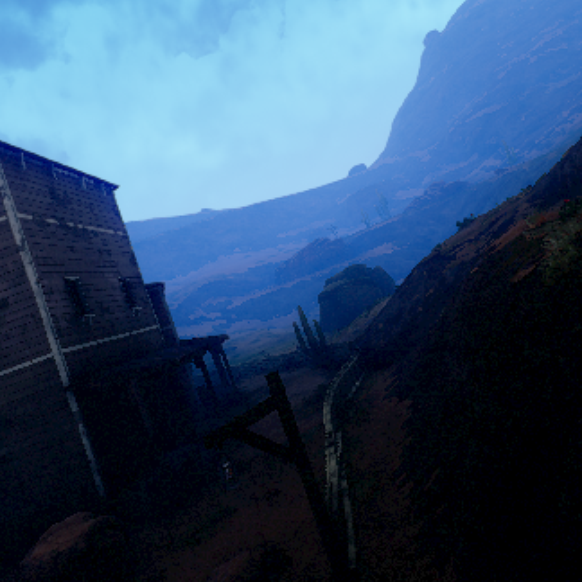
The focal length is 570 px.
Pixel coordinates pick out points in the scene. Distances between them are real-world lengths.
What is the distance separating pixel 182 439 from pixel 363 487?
34.0 feet

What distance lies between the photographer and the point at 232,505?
14.2m

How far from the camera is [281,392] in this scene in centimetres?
848

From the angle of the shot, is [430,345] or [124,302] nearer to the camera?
[430,345]

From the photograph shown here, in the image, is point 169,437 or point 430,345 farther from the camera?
point 169,437

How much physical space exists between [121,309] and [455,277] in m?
14.4

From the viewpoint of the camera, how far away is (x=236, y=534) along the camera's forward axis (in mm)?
12294

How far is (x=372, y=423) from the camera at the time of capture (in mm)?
15946

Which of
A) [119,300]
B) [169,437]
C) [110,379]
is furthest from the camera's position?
[119,300]

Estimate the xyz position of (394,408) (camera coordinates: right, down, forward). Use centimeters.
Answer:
(280, 313, 1573)

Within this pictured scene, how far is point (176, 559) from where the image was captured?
12.1 meters

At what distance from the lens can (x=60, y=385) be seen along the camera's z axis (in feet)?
52.1

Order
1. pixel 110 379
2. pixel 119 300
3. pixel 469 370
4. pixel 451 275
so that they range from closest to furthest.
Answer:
pixel 469 370 → pixel 110 379 → pixel 119 300 → pixel 451 275

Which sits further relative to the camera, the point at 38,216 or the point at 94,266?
the point at 94,266

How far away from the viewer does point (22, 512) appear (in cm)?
1609

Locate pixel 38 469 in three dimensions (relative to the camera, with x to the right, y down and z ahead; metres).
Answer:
(-6.78, 4.76, 16.02)

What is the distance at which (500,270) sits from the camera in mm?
10015

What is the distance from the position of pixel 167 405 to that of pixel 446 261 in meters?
14.8

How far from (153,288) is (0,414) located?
12731 millimetres

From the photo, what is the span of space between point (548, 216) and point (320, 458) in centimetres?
785

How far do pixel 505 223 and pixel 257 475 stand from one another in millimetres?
16892

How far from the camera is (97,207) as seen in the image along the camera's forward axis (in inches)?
858

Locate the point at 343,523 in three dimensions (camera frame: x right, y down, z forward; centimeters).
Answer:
(88, 379, 974)
